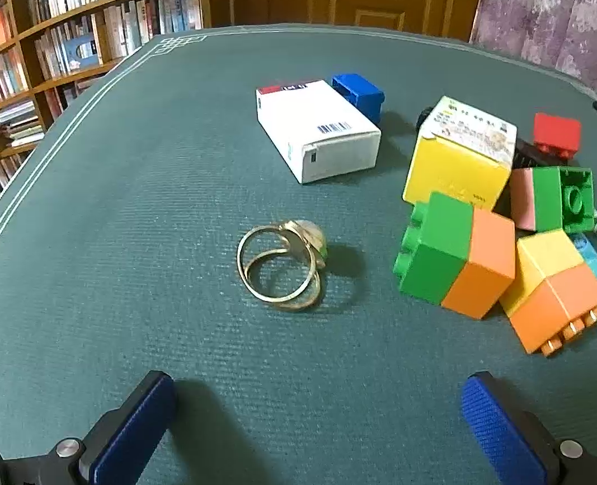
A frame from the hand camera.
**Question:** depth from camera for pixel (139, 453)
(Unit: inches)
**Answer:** 3.0 in

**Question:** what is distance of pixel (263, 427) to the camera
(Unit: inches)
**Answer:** 4.0 in

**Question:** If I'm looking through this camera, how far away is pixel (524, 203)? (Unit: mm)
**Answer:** 151 mm

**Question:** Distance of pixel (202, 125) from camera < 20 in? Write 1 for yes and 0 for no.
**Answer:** 1

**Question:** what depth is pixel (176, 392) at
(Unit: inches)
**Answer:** 4.2 in

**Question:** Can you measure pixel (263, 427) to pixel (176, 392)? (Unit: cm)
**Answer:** 3.3 cm

